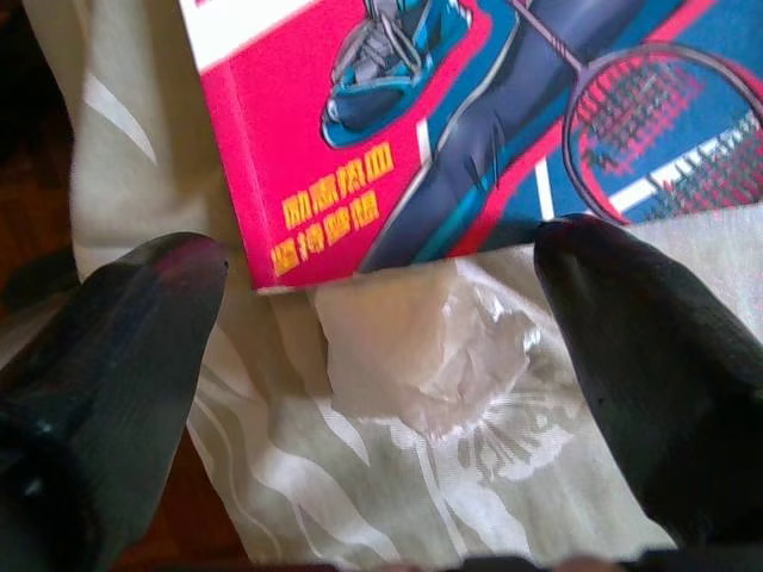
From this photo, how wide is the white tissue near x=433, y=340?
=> Approx. 53 millimeters.
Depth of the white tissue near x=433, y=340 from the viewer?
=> Approx. 109 millimeters.
